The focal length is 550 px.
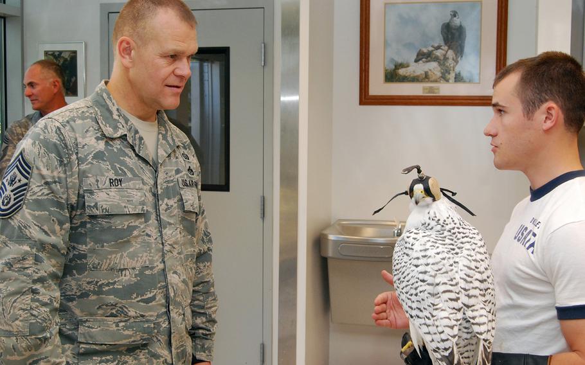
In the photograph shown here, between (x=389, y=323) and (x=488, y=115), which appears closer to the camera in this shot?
(x=389, y=323)

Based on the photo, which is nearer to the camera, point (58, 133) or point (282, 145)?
point (58, 133)

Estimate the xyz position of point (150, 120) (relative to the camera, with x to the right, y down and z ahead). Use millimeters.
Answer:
(-383, -167, 1478)

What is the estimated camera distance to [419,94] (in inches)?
111

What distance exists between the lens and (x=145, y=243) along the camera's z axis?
52.4 inches

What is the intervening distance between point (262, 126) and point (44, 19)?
4.74 ft

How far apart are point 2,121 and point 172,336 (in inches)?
96.3

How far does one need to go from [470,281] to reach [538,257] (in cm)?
22

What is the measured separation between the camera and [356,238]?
2.44 metres

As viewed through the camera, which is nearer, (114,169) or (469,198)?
(114,169)

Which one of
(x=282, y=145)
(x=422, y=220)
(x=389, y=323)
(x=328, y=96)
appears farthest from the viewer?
(x=328, y=96)

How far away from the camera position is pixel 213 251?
3.04 m

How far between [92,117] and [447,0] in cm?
206

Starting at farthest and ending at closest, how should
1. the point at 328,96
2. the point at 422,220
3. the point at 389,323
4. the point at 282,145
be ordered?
the point at 328,96 > the point at 282,145 > the point at 389,323 > the point at 422,220

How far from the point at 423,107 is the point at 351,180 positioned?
1.73 ft

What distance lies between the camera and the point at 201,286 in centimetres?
158

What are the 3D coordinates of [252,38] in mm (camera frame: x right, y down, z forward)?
(-215, -773, 2941)

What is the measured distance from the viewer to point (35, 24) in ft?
10.5

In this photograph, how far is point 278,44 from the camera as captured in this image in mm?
2906

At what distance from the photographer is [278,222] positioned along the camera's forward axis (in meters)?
2.52

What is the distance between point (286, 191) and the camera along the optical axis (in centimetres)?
240

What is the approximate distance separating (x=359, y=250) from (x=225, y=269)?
0.92 m

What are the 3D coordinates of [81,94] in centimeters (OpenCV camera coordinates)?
(-122, -51, 316)
